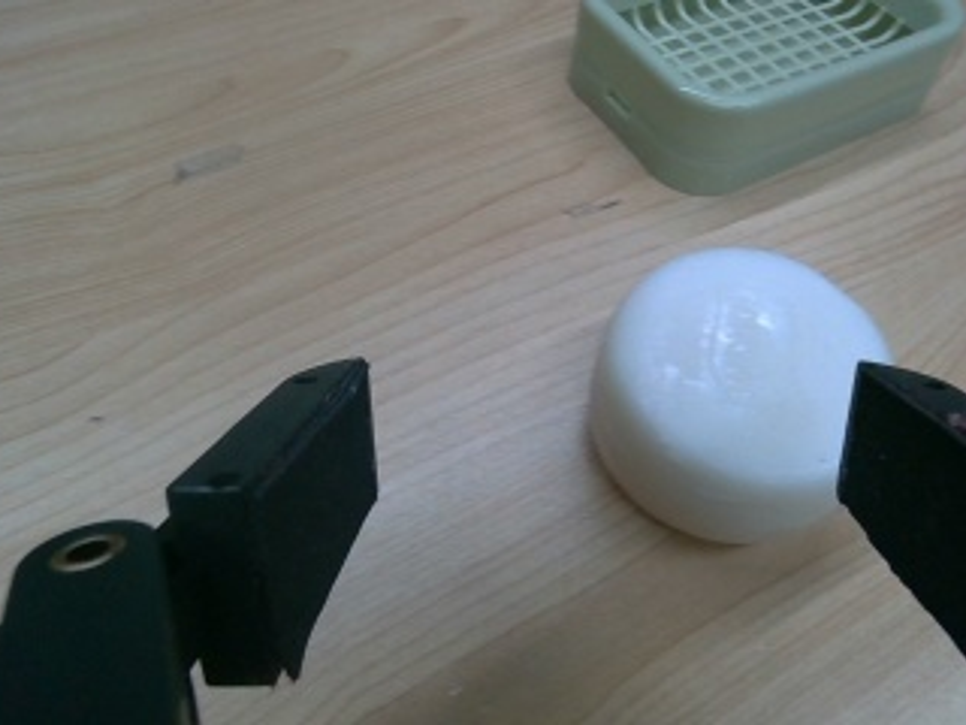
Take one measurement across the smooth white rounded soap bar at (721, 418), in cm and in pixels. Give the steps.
Actual size ≈ 6.6 cm
Opposite edges: (682, 527), (781, 257)
Size in pixels = √((781 − 682)² + (527 − 257)²) = 288 px
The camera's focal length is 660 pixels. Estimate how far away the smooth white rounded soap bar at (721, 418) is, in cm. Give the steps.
Distance from the camera = focal length × actual size / size in pixels = 660 × 6.6 / 288 = 15.1 cm
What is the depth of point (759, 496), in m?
0.131
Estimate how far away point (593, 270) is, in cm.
19.7
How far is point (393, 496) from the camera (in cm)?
15.7
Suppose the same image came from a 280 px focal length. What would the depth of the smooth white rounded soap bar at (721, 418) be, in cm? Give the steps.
Distance from the camera = focal length × actual size / size in pixels = 280 × 6.6 / 288 = 6.4 cm
